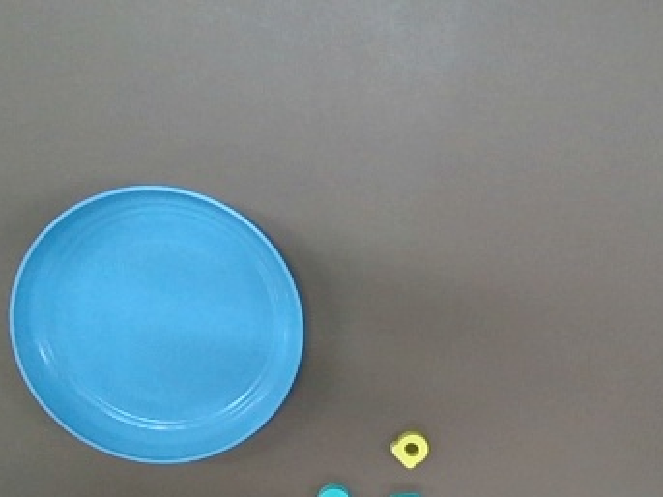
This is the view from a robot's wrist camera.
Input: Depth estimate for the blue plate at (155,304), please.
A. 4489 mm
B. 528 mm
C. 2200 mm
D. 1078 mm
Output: B.
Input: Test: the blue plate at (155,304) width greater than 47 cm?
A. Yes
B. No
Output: B.
